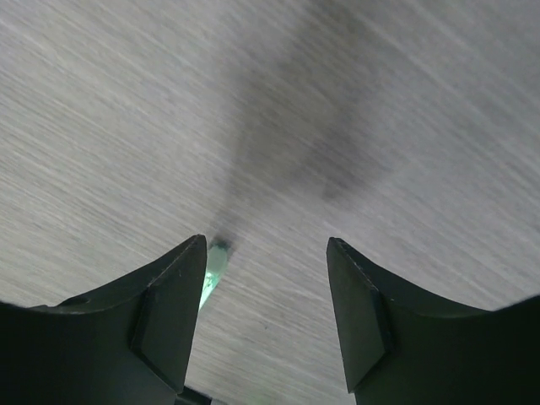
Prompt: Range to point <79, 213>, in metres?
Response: Its depth is about 0.189 metres.

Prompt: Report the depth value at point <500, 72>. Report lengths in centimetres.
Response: Point <500, 72> sits about 13.2 centimetres away.

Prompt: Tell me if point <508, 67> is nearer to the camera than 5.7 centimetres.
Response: No.

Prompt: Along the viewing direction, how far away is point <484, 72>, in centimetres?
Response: Maybe 13.3 centimetres.

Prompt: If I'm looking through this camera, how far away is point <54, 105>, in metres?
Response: 0.155 metres or so.

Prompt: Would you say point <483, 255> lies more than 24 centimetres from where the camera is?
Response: No.

